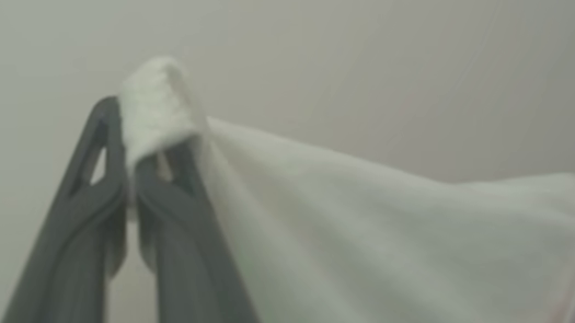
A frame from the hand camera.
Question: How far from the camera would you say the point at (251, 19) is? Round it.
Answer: 40 cm.

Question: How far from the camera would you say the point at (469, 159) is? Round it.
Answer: 41 cm.

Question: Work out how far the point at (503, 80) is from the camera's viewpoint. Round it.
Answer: 40 cm.

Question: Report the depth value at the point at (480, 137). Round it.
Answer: 40 cm.

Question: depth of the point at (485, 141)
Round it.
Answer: 41 cm.

